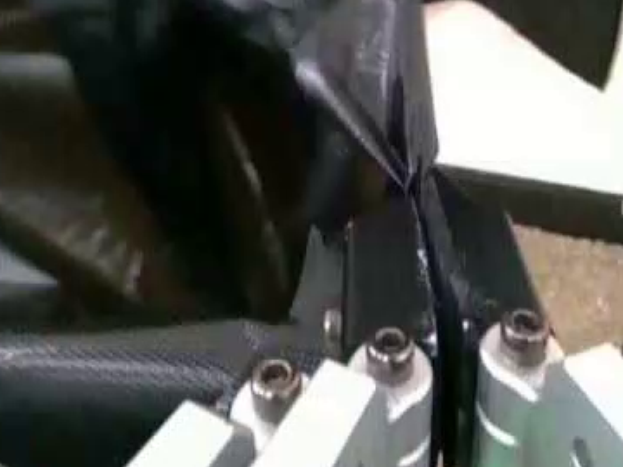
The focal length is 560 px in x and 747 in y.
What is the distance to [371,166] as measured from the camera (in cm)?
12.7

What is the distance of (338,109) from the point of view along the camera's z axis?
0.126 metres

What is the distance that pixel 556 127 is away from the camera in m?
0.476

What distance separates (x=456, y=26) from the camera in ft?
1.488

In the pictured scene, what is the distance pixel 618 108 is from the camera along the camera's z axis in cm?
43.8

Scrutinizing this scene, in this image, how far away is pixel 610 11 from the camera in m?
0.337

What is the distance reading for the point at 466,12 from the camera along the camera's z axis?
0.440 meters
